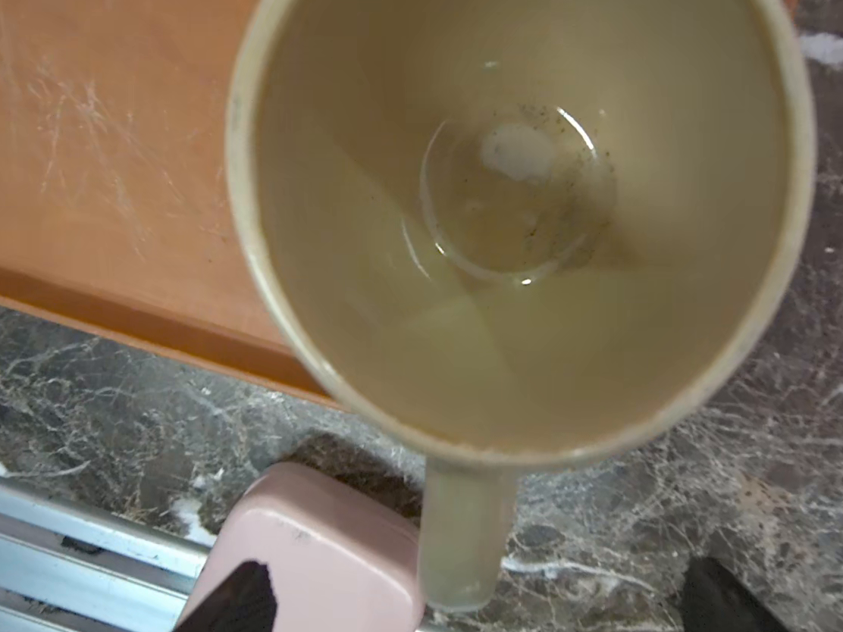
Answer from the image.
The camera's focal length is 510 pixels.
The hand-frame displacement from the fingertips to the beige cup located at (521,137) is 0.5 inches to the right, 2.3 inches up and 3.8 inches forward.
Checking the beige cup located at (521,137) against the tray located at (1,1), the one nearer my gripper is the beige cup.
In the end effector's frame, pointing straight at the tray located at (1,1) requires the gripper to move up.
